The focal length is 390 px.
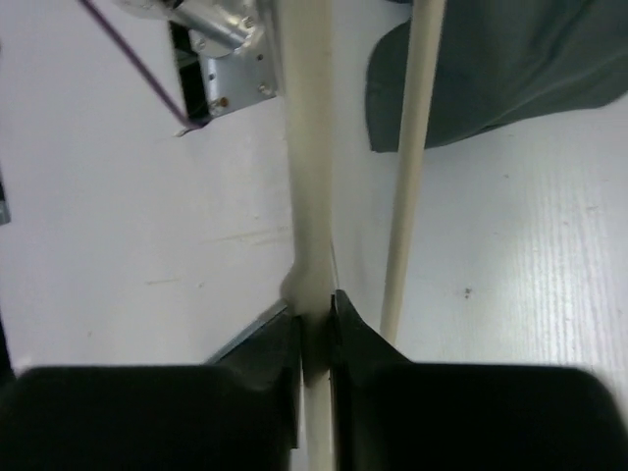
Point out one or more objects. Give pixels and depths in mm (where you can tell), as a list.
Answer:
- hanger (309,147)
- t-shirt (510,59): 249 mm

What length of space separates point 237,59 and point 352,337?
352 mm

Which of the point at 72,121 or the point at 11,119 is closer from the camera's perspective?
the point at 72,121

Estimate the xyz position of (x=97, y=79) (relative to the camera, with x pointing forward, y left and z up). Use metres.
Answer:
(0.475, 0.275, 0.197)

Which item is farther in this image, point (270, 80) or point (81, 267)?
point (81, 267)

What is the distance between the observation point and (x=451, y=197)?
31.7 cm

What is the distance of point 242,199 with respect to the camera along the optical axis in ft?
1.306

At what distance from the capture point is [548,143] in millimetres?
282

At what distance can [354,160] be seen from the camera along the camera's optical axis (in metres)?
0.348

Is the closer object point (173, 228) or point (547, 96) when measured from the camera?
point (547, 96)

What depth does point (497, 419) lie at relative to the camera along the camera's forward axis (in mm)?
31

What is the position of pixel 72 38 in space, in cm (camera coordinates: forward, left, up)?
(48.6, 31.4, 25.4)

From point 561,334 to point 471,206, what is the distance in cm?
11.9

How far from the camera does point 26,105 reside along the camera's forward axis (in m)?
0.543

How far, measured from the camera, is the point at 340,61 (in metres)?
0.342

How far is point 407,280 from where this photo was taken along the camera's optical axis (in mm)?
341

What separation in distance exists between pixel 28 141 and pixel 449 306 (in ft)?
2.000

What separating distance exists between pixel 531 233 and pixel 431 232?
7.5 centimetres
